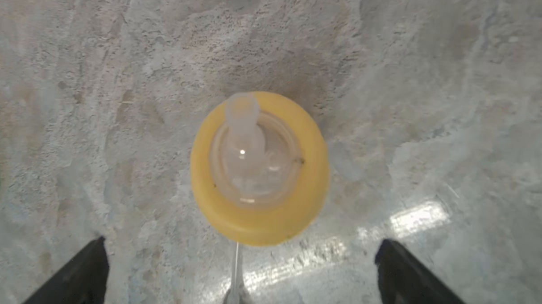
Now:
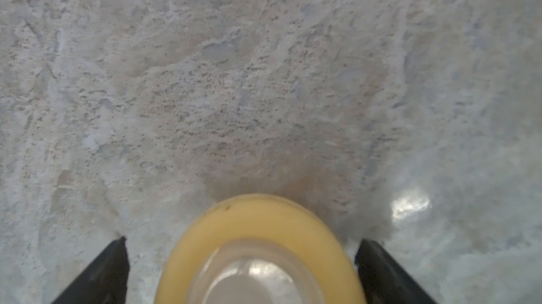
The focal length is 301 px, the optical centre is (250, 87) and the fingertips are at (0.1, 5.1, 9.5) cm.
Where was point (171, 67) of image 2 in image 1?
[205, 13]
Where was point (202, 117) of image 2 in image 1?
[225, 48]
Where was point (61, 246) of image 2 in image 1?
[121, 148]
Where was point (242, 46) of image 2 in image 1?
out of view
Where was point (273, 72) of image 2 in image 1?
[273, 14]
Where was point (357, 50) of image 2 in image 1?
out of view
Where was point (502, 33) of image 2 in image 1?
out of view
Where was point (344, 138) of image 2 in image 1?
[321, 59]
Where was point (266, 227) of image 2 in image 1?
[264, 102]
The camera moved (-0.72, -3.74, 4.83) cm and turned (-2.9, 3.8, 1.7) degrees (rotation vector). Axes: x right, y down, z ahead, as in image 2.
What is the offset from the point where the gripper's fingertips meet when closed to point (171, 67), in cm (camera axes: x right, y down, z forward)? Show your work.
Match in image 1: (205, 13)
Lens distortion: small, but non-square pixels can throw off triangulation
Estimated depth ≈ 10.9 cm
Right of the camera = (x - centre x) × depth / focal length = (171 - 250) × 10.9 / 301 = -2.9 cm
Down from the camera = (y - centre y) × depth / focal length = (67 - 87) × 10.9 / 301 = -0.7 cm
From the fingertips = (right, down, depth) - fingertips = (-2.9, -0.7, 10.9) - (0.1, 5.1, 9.5) = (-3.0, -5.8, 1.4) cm
Is that point where the fingertips would close? no
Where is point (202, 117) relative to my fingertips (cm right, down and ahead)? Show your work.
Match in image 1: (225, 48)
Lens distortion: small
With the camera's turn undone = (225, 48) rotated by (2.9, -3.8, -1.7) degrees = (203, 33)
Shift in y = 33 - 117 = -84 px
Pixels from centre = 33 - 87 = -54 px
Depth = (focal length × move down - pixels from centre × move ahead) / shift = (301 × (-3.74) - (-54) × 4.83) / (-84) = (-1125.74 - (-260.82)) / (-84) = -864.92 / (-84) = 10.3 cm
Right of the camera = (x - centre x) × depth / focal length = (202 - 250) × 10.3 / 301 = -1.6 cm
Down from the camera = (y - centre y) × depth / focal length = (117 - 87) × 10.3 / 301 = 1.0 cm
From the fingertips = (right, down, depth) - fingertips = (-1.6, 1.0, 10.3) - (0.1, 5.1, 9.5) = (-1.7, -4.1, 0.8) cm
Is that point where the fingertips would close? no
